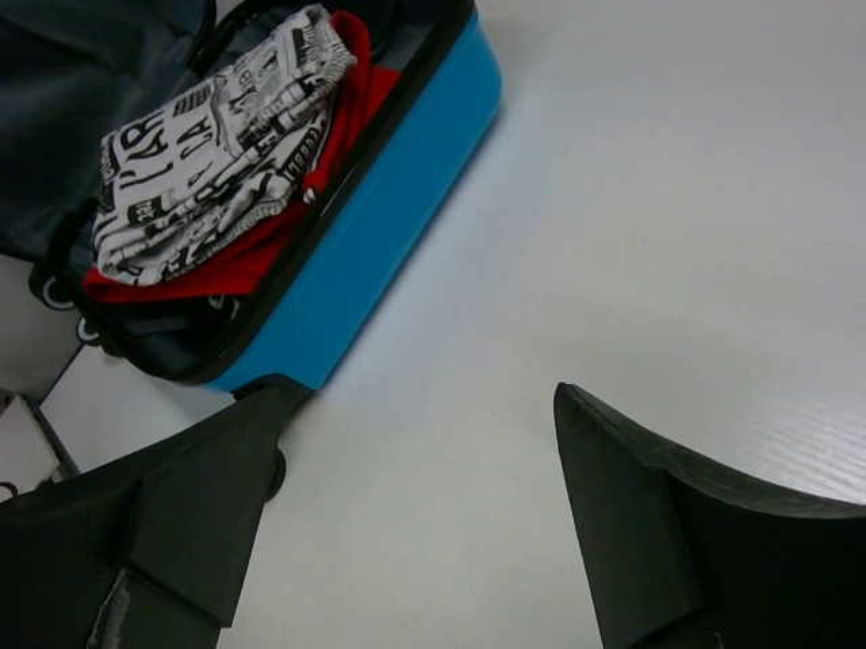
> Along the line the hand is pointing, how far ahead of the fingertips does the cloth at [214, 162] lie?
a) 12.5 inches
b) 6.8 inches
a)
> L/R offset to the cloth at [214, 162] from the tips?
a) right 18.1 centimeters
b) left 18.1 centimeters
b)
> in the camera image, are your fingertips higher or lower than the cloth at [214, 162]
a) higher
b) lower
b)
